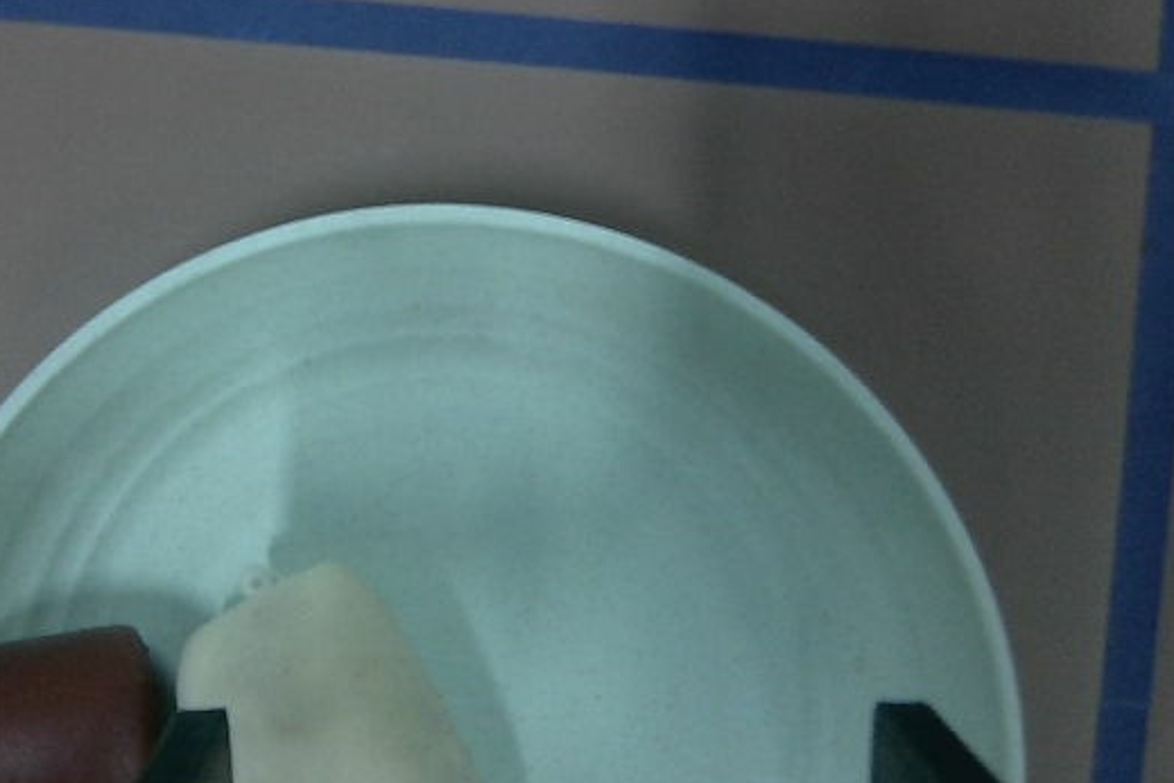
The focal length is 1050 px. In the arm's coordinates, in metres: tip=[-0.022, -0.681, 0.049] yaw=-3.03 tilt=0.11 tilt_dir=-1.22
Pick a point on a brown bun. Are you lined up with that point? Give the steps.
Brown bun: at (37, 750)
Where the gripper would land: (533, 652)
Error right in the picture: about -0.082 m
Error up in the picture: about -0.007 m
Picture right, in the arm's axes = (cos(yaw), sin(yaw)) = (cos(-3.03), sin(-3.03)) = (-0.994, -0.111)
Picture up, in the arm's axes = (-sin(yaw), cos(yaw)) = (0.111, -0.994)
Move = error right * picture right + error up * picture up = -0.082 * (-0.994, -0.111) + (-0.007) * (0.111, -0.994) = (0.081, 0.016) m
Target = tip + move = (-0.022, -0.681) + (0.081, 0.016) = (0.059, -0.665) m
Distance to move = sqrt(0.081^2 + 0.016^2) = 0.083 m
Lined up (within 0.02 m)? 0.083 >= 0.02, so no
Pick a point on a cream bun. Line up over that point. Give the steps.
Cream bun: at (342, 750)
Where the gripper would land: (533, 652)
Error right in the picture: about -0.036 m
Error up in the picture: about -0.019 m
Picture right, in the arm's axes = (cos(yaw), sin(yaw)) = (cos(-3.03), sin(-3.03)) = (-0.994, -0.111)
Picture up, in the arm's axes = (-sin(yaw), cos(yaw)) = (0.111, -0.994)
Move = error right * picture right + error up * picture up = -0.036 * (-0.994, -0.111) + (-0.019) * (0.111, -0.994) = (0.034, 0.023) m
Target = tip + move = (-0.022, -0.681) + (0.034, 0.023) = (0.012, -0.658) m
Distance to move = sqrt(0.034^2 + 0.023^2) = 0.041 m
Lined up to begin with (within 0.02 m)? 0.041 >= 0.02, so no
